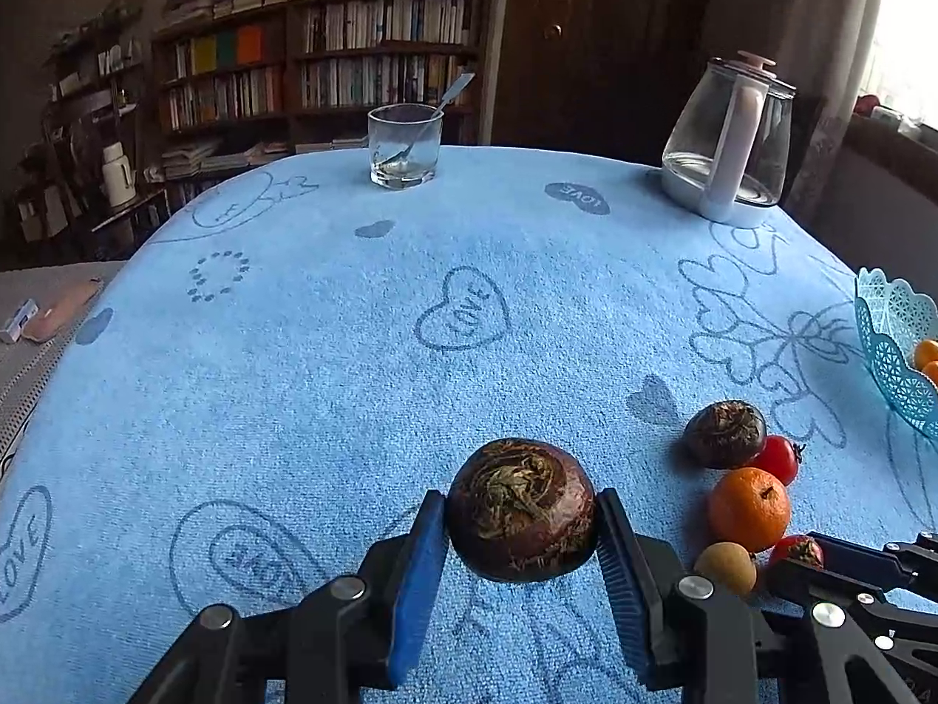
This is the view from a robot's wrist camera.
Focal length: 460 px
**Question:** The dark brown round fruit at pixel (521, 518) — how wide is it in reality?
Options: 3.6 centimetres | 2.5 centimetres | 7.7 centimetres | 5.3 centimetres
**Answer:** 3.6 centimetres

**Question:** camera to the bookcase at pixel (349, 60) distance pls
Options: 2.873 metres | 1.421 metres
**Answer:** 1.421 metres

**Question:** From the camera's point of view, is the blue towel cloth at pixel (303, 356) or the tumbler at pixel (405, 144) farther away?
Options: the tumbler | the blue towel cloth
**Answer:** the tumbler

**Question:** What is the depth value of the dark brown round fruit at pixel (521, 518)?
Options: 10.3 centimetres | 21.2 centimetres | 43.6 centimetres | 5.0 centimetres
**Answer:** 10.3 centimetres

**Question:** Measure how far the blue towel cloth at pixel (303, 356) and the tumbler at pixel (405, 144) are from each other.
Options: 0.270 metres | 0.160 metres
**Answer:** 0.270 metres

